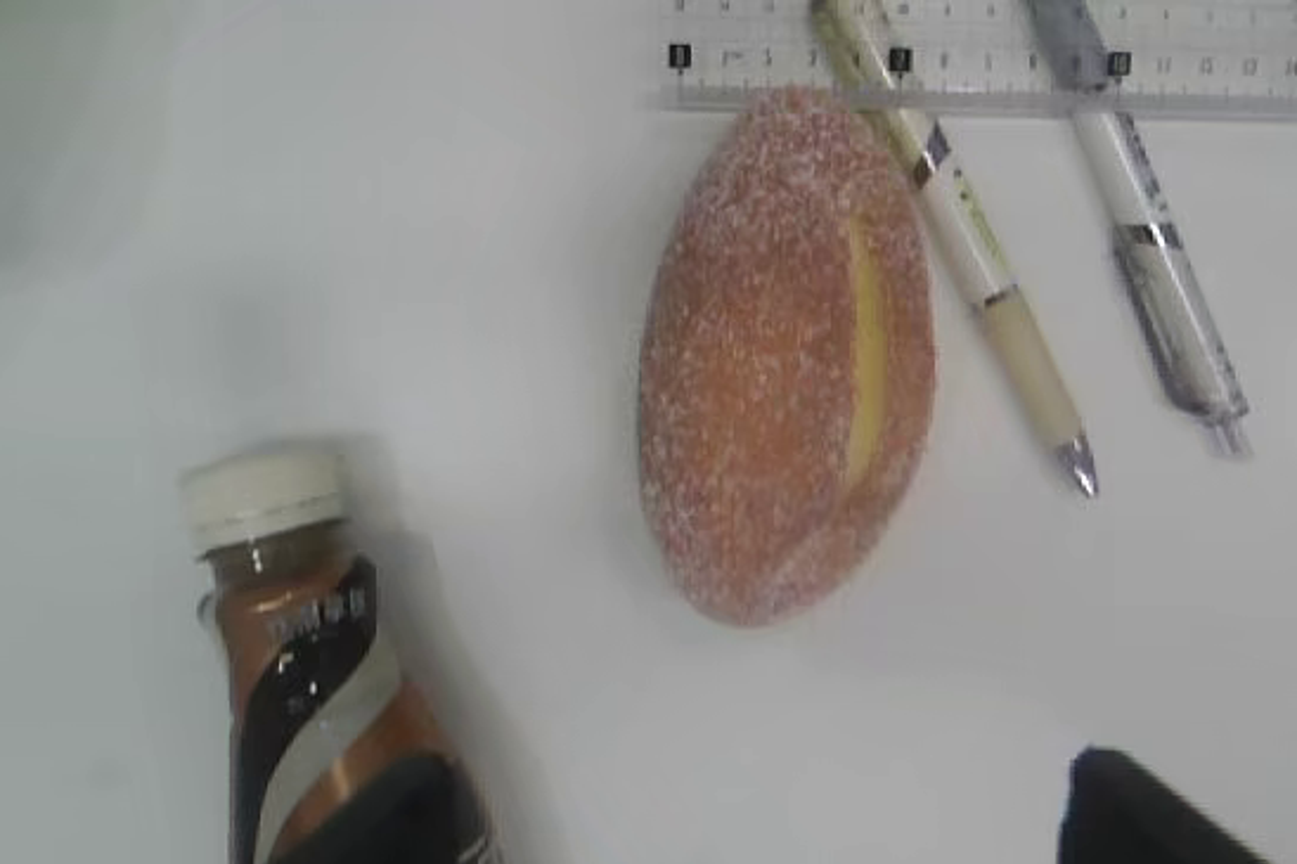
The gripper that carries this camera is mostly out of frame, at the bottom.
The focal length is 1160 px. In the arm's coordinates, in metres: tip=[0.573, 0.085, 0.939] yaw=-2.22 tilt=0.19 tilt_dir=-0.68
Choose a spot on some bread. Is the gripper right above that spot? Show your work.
Bread: pixel (784, 356)
Spot straight below the gripper: (748, 577)
Gap right in the image ≈ 0.006 m
Gap up in the image ≈ 0.046 m
Image right, in the arm's axes = (cos(yaw), sin(yaw)) = (cos(-2.22), sin(-2.22)) = (-0.605, -0.797)
Image up, in the arm's axes = (-sin(yaw), cos(yaw)) = (0.797, -0.605)
Move = gap right × image right + gap up × image up = 0.006 × (-0.605, -0.797) + 0.046 × (0.797, -0.605) = (0.033, -0.033) m
Target = tip + move = (0.573, 0.085) + (0.033, -0.033) = (0.606, 0.052) m
Distance to move = √(0.033² + (-0.033)²) = 0.047 m
Lined up (within 0.02 m)? 0.047 ≥ 0.02, so no
